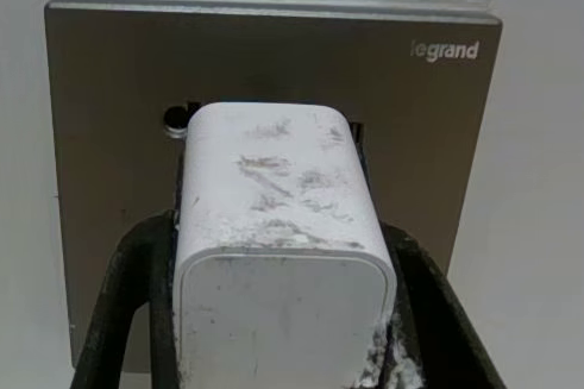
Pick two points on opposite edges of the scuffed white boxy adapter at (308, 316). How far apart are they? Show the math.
True span ~ 3.0 cm
Edge pixels: (175, 311), (387, 320)
Apparent span = sqrt((387 - 175)**2 + (320 - 311)**2) = 212 px
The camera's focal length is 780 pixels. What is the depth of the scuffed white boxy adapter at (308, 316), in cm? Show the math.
Depth = focal length * true span / apparent span = 780 * 3.0 / 212 = 11.0 cm
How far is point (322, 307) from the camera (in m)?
0.11
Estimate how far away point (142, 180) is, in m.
0.17
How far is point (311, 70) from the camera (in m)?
0.16
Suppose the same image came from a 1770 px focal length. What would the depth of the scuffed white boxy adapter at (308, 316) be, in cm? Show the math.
Depth = focal length * true span / apparent span = 1770 * 3.0 / 212 = 25.0 cm
